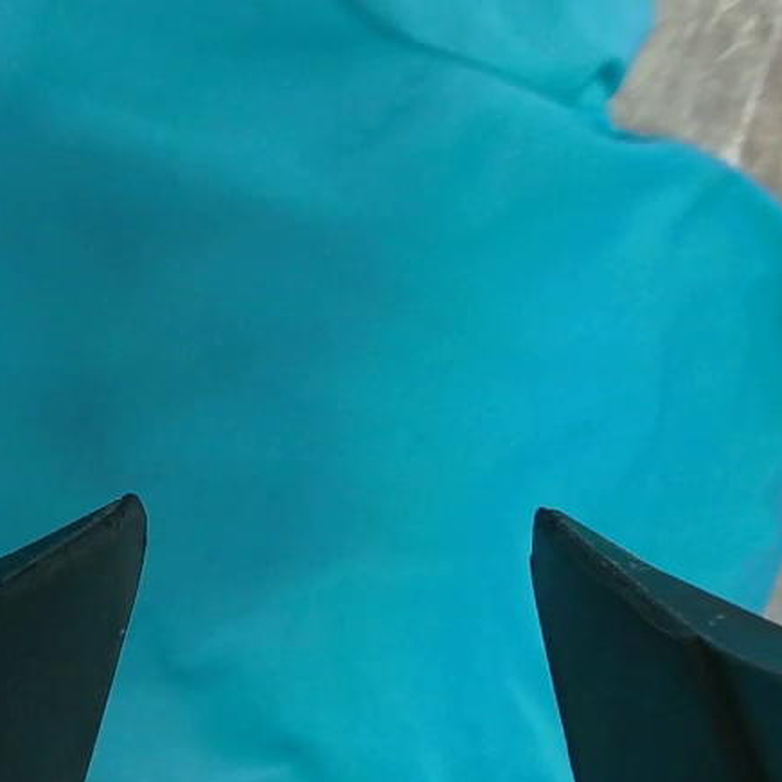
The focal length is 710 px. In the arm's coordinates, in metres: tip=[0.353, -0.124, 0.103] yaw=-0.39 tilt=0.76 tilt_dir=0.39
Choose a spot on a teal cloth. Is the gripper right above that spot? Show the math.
Teal cloth: pixel (328, 277)
Spot straight below the gripper: (192, 409)
Error right in the picture ≈ 0.047 m
Error up in the picture ≈ 0.036 m
Picture right, in the arm's axes = (cos(yaw), sin(yaw)) = (cos(-0.39), sin(-0.39)) = (0.925, -0.380)
Picture up, in the arm's axes = (-sin(yaw), cos(yaw)) = (0.380, 0.925)
Move = error right * picture right + error up * picture up = 0.047 * (0.925, -0.380) + 0.036 * (0.380, 0.925) = (0.057, 0.015) m
Goal = tip + move = (0.353, -0.124) + (0.057, 0.015) = (0.410, -0.109) m
Length of the move = sqrt(0.057^2 + 0.015^2) = 0.059 m
Lined up (within 0.02 m)? 0.059 >= 0.02, so no
